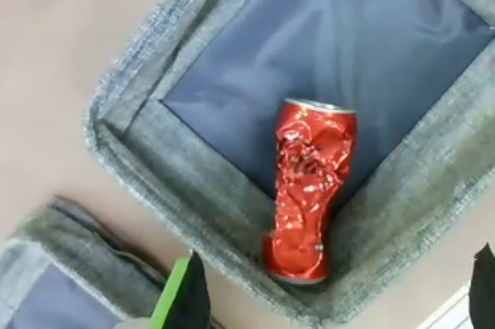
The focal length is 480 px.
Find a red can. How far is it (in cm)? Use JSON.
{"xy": [307, 190], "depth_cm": 31.6}
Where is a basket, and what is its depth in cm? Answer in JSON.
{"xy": [136, 98], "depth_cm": 31.1}
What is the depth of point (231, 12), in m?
0.33
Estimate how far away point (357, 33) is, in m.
0.34
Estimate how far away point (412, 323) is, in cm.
40.2
